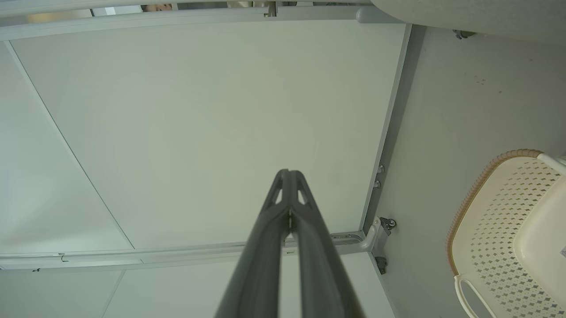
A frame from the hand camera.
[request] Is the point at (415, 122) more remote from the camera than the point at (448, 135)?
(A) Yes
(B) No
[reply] A
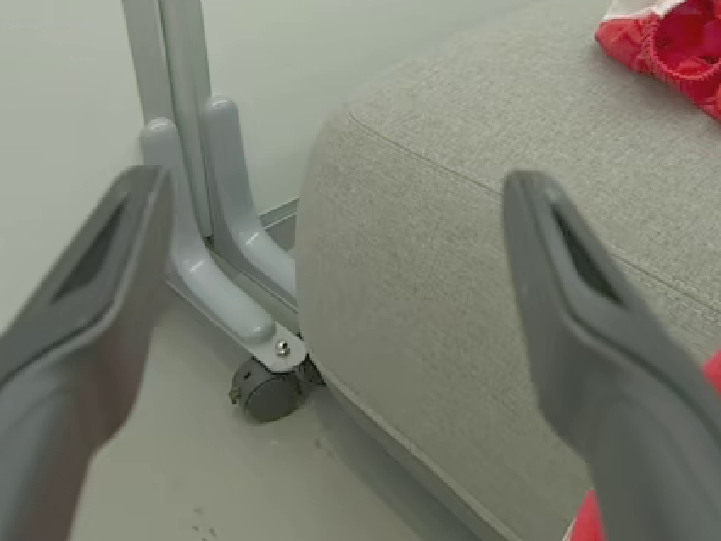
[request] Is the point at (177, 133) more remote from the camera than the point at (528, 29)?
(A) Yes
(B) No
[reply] A
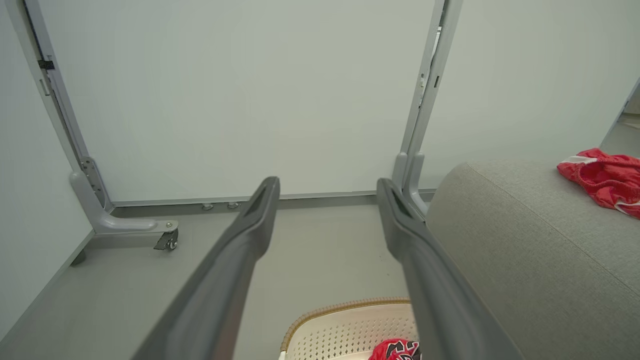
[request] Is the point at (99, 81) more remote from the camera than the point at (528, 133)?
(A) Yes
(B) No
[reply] B
